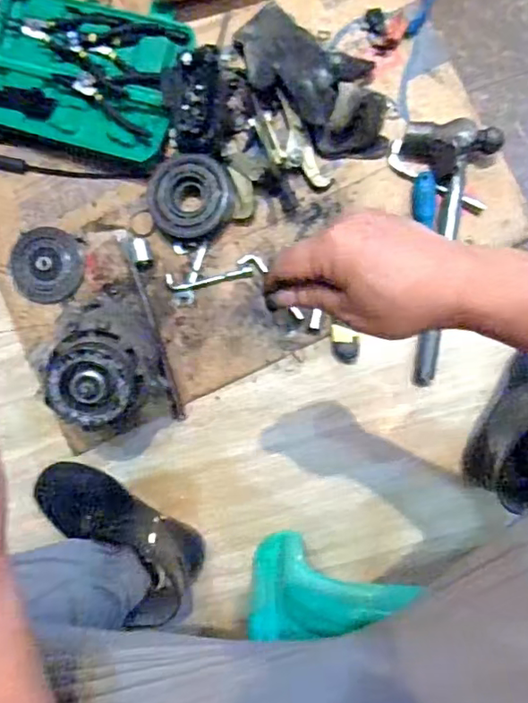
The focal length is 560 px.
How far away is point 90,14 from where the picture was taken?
31.81 inches

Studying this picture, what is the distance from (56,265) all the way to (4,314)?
123 millimetres

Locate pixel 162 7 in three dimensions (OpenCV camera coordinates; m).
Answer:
(-0.142, -0.480, 0.791)

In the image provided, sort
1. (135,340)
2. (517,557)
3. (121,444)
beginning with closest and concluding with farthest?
(517,557) < (135,340) < (121,444)

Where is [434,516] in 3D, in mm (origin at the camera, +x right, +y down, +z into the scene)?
(223, 216, 726)

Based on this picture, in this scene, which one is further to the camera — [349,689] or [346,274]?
[349,689]

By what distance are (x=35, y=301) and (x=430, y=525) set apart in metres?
0.626

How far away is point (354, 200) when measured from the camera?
0.761 metres

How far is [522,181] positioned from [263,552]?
1.959 ft

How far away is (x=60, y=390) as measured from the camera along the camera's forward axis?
0.605 metres

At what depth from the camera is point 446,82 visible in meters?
0.760

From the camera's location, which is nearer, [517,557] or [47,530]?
[517,557]

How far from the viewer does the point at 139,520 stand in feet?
2.309

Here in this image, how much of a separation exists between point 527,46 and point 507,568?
71.2 centimetres

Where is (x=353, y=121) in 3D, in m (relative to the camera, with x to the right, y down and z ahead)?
(0.115, -0.298, 0.729)

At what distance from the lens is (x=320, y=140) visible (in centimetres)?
74.9

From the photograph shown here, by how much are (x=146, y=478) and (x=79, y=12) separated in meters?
0.669

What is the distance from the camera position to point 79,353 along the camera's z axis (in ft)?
1.965

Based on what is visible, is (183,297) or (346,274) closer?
(346,274)

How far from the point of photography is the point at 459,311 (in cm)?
31.6

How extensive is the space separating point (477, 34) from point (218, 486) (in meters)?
0.712

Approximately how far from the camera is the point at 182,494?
0.775m

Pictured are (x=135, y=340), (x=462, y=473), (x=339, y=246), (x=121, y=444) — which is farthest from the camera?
(x=121, y=444)
